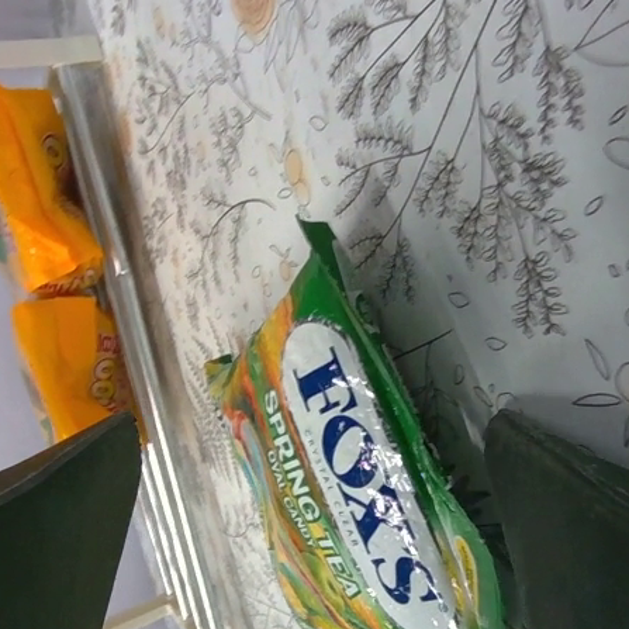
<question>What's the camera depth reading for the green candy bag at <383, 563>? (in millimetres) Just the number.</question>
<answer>176</answer>
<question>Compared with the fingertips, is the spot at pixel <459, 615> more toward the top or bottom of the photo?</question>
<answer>Bottom.</answer>
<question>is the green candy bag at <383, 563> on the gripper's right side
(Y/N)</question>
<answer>Y.</answer>
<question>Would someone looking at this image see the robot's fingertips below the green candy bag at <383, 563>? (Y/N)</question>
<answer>N.</answer>
